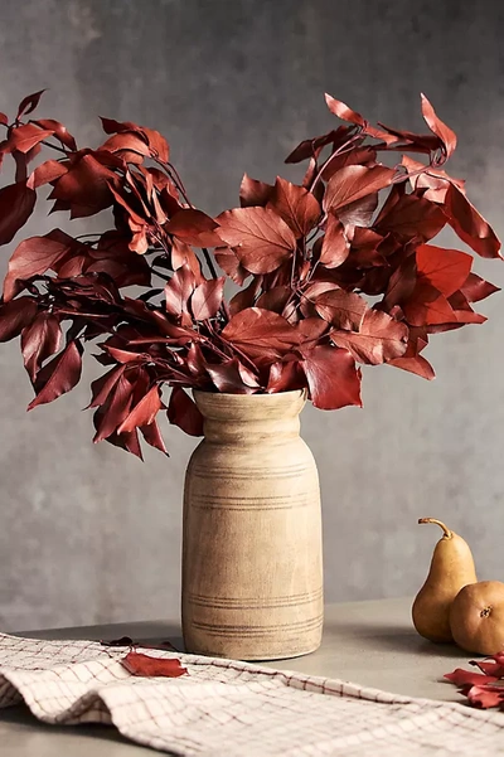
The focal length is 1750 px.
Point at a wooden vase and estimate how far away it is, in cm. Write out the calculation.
Pixel: (252, 532)
Endpoints: (250, 396), (252, 658)
Apparent span = sqrt((252 - 250)^2 + (658 - 396)^2) = 262 px
Actual span ≈ 23.9 cm
Depth = focal length * actual span / apparent span = 1750 * 23.9 / 262 = 159.6 cm
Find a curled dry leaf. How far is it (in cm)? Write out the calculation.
Pixel: (153, 665)
Endpoints: (121, 661), (187, 670)
Apparent span = sqrt((187 - 121)^2 + (670 - 661)^2) = 67 px
Actual span ≈ 5.7 cm
Depth = focal length * actual span / apparent span = 1750 * 5.7 / 67 = 148.9 cm
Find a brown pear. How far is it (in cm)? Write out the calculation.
Pixel: (442, 585)
Endpoints: (430, 640), (454, 533)
Apparent span = sqrt((454 - 430)^2 + (640 - 533)^2) = 110 px
Actual span ≈ 10.5 cm
Depth = focal length * actual span / apparent span = 1750 * 10.5 / 110 = 167.0 cm
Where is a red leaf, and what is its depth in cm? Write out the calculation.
Pixel: (257, 238)
Endpoints: (221, 214), (289, 257)
Apparent span = sqrt((289 - 221)^2 + (257 - 214)^2) = 80 px
Actual span ≈ 7.2 cm
Depth = focal length * actual span / apparent span = 1750 * 7.2 / 80 = 157.5 cm
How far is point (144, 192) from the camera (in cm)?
156.4
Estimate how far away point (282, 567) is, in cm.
159.4
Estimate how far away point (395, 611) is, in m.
1.795
